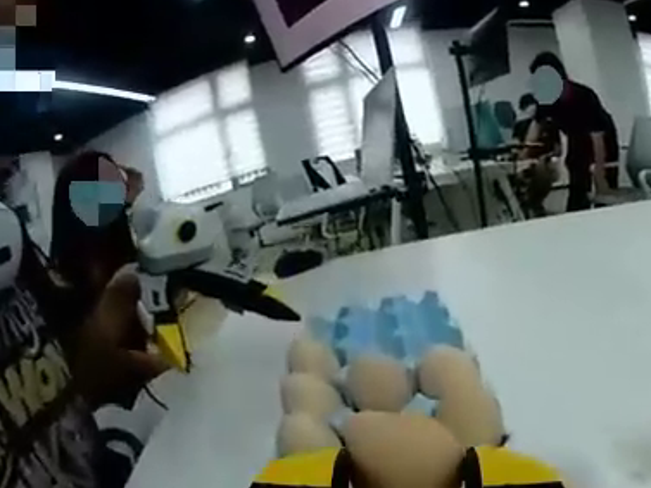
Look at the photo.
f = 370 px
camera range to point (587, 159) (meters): 1.81
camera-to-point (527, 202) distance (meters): 2.25
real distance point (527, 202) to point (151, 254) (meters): 2.48
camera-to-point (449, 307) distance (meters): 0.40
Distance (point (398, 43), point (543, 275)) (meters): 4.27
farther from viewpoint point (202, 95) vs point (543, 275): point (202, 95)
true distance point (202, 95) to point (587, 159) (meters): 4.30
